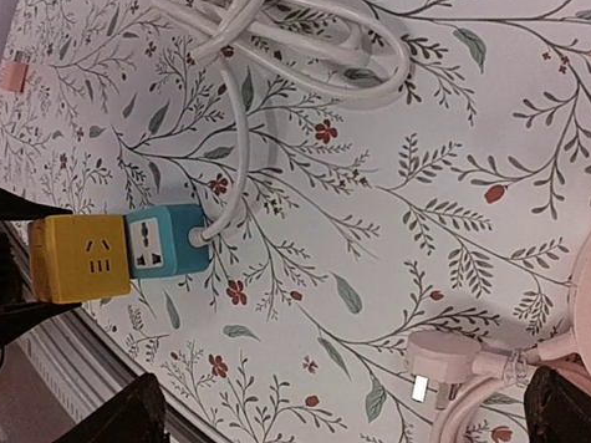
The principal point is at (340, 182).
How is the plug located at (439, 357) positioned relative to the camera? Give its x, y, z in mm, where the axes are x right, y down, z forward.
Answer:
(44, 78, 176)
